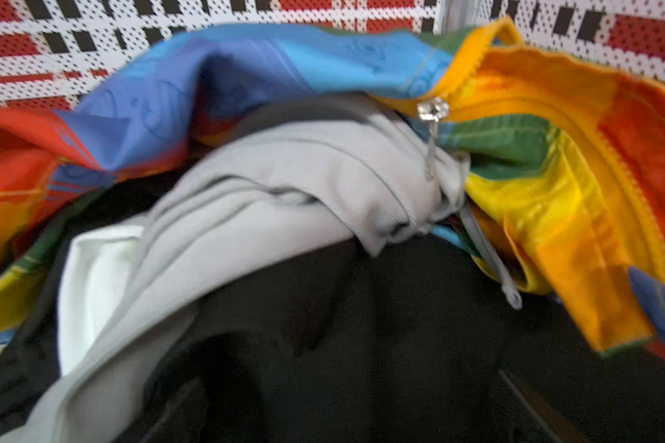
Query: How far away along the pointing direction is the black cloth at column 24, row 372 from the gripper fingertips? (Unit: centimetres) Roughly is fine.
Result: It's 3 cm.
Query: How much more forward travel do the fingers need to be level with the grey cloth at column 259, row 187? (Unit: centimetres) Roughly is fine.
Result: About 3 cm.
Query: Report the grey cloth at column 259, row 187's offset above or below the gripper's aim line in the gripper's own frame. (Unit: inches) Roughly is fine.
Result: It's 2 in up.
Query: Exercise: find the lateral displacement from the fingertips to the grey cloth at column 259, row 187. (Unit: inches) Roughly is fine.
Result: 1 in left, approximately.
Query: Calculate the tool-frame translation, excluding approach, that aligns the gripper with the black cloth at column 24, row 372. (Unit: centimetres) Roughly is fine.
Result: Shift 14 cm left and 3 cm down.
